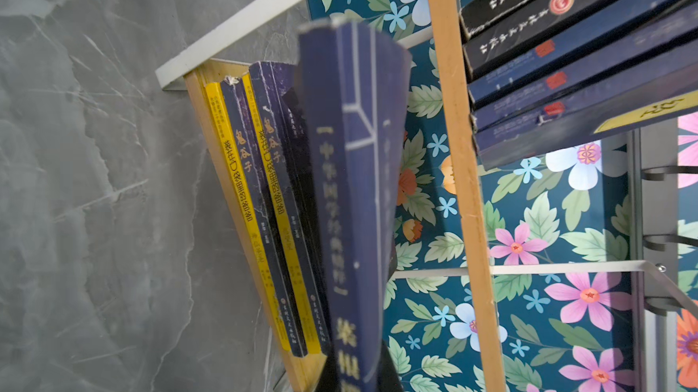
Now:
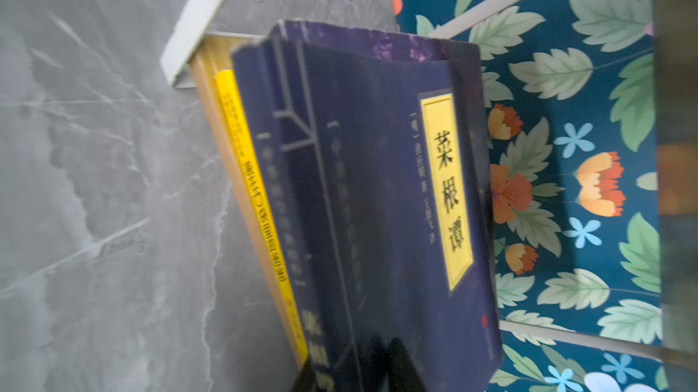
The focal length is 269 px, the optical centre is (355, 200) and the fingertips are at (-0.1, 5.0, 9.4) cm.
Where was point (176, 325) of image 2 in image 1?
[168, 257]
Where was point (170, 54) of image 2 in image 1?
[166, 67]
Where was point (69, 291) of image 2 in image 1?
[98, 223]
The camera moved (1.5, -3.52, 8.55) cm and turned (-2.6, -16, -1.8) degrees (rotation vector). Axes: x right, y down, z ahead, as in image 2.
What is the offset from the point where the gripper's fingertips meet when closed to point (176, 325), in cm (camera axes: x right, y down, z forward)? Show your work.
In image 1: (168, 257)
Lens distortion: small
Without the rotation = (168, 257) rotated by (2.6, 16, 1.8) degrees = (263, 234)
Parallax in y = 234 - 325 = -91 px
Pixels from centre = 234 - 200 = 34 px
Depth = (focal length * move down - pixels from centre * move ahead) / parallax = (269 * (-3.52) - 34 * 8.55) / (-91) = (-946.88 - 290.7) / (-91) = -1237.58 / (-91) = 13.6 cm
Right of the camera ~ -9.1 cm
Down from the camera ~ 6.0 cm
Offset = (right, down, depth) - fingertips = (-9.1, 6.0, 13.6) - (-0.1, 5.0, 9.4) = (-9.0, 1.0, 4.2) cm
Between the fingers? no
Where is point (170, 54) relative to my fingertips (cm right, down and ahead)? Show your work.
In image 1: (166, 67)
Lens distortion: small
Without the rotation = (166, 67) rotated by (2.6, 16, 1.8) degrees = (263, 67)
Parallax in x = 263 - 170 = 93 px
Pixels from centre = 263 - 355 = -92 px
Depth = (focal length * move right - pixels from centre * move ahead) / parallax = (269 * 1.5 - (-92) * 8.55) / 93 = (403.5 - (-786.6)) / 93 = 1190.1 / 93 = 12.8 cm
Right of the camera ~ -8.9 cm
Down from the camera ~ -6.6 cm
Offset = (right, down, depth) - fingertips = (-8.9, -6.6, 12.8) - (-0.1, 5.0, 9.4) = (-8.8, -11.6, 3.4) cm
Between the fingers? no
